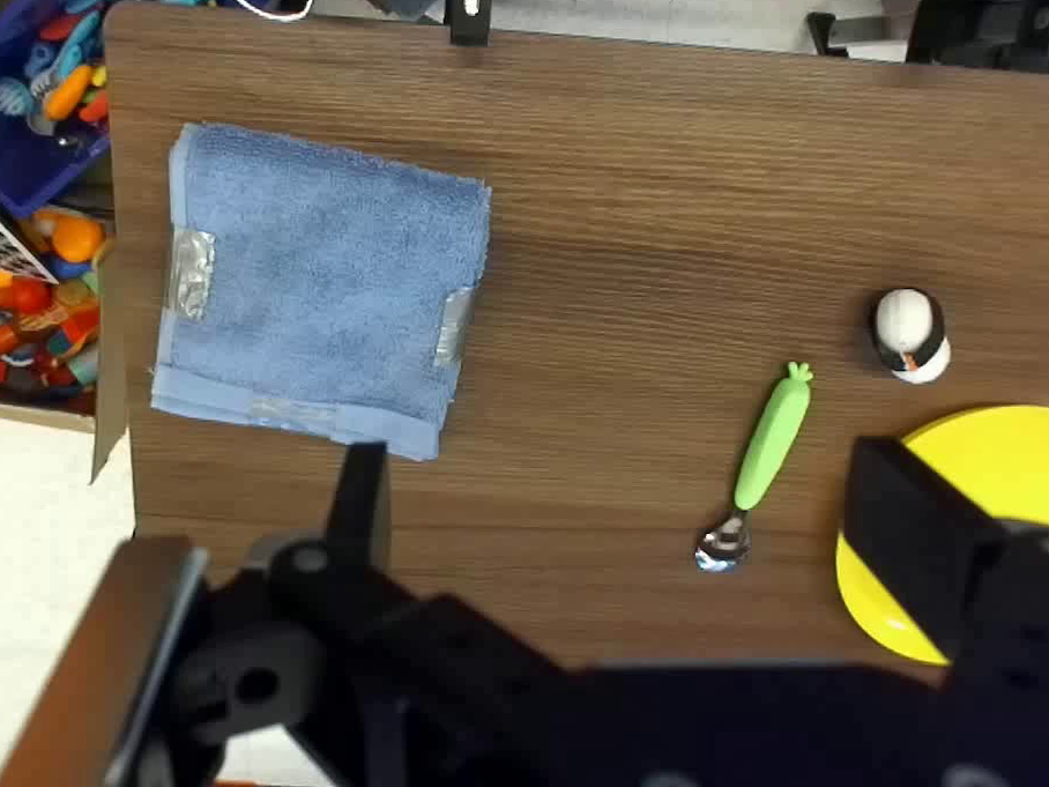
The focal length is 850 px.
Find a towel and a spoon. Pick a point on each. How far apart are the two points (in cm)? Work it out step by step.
Towel: at (325, 291), depth ≈ 48.0 cm
Spoon: at (769, 454), depth ≈ 51.1 cm
Offset across the image ≈ 27.9 cm
Depth offset = 51.1 - 48.0 = 3.1 cm
Distance = √(offset across the image² + depth offset²) = √(27.9² + 3.1²) = 28.1 cm
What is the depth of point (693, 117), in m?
0.453
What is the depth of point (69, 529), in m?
1.318
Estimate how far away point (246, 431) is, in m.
0.523
